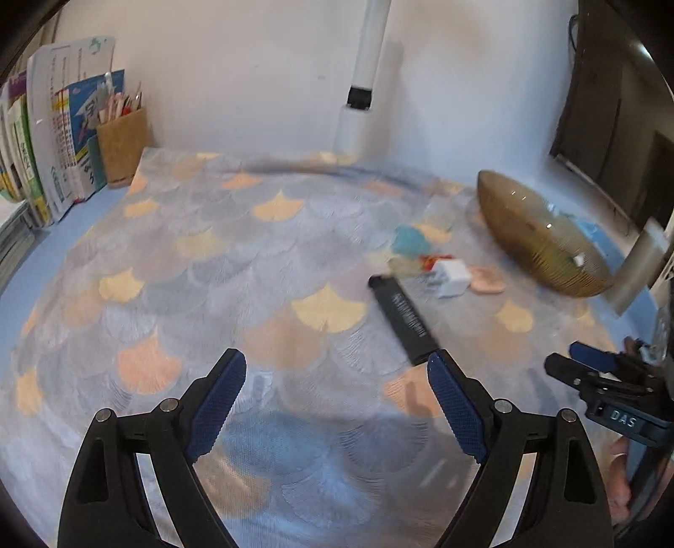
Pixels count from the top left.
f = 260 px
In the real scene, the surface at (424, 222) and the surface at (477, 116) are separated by 257 millimetres, point to point.
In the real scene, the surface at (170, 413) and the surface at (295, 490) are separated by 85 millimetres, point to point.
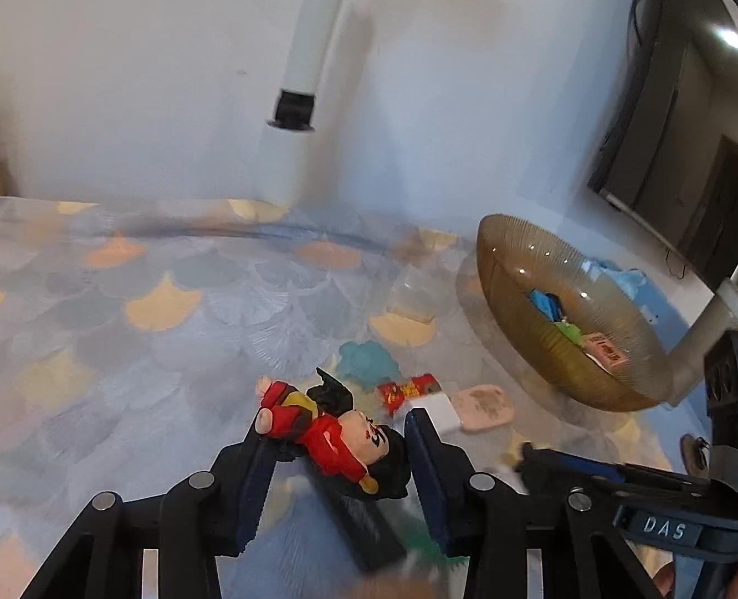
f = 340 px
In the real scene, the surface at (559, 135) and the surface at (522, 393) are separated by 358 millimetres, point to point.
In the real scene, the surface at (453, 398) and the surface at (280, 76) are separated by 328 millimetres, point to point.
